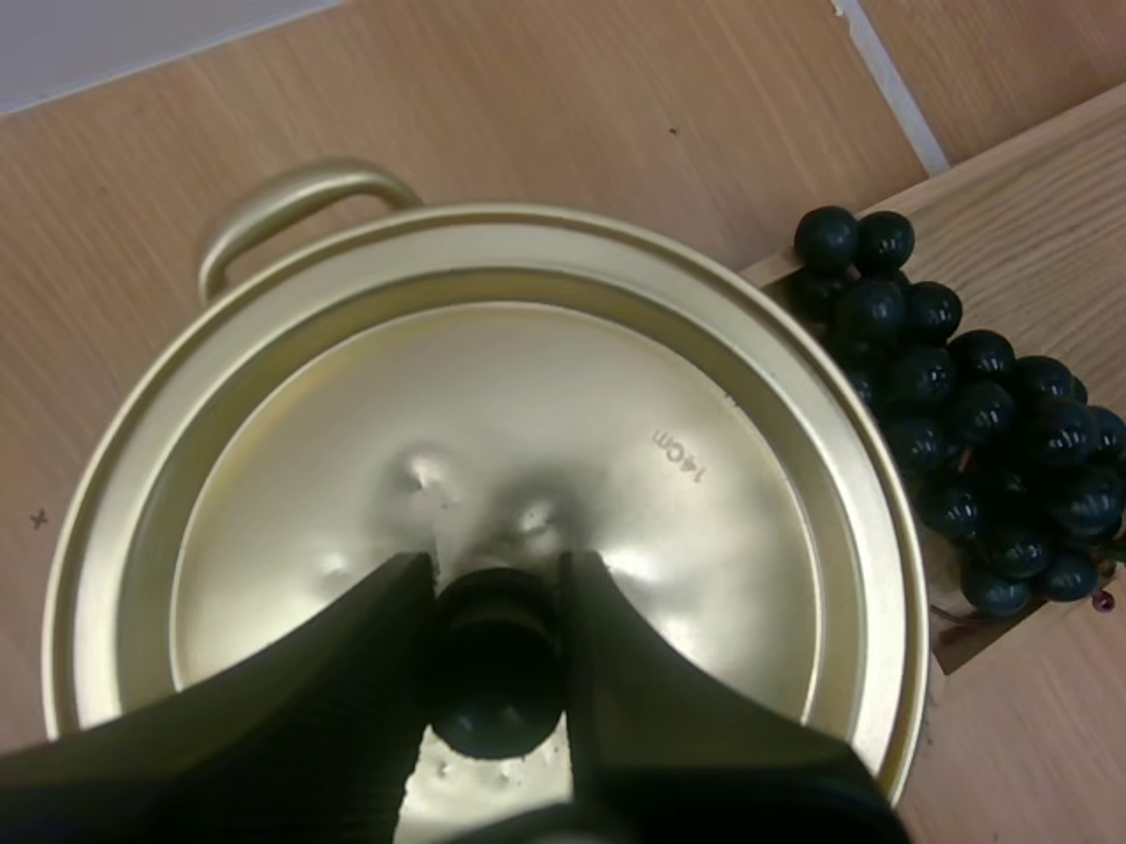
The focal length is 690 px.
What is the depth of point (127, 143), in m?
0.216
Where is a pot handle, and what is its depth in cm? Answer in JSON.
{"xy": [301, 201], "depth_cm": 13.5}
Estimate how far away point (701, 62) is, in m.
0.263
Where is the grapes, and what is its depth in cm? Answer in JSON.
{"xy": [959, 431], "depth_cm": 21.3}
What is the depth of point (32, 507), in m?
0.198
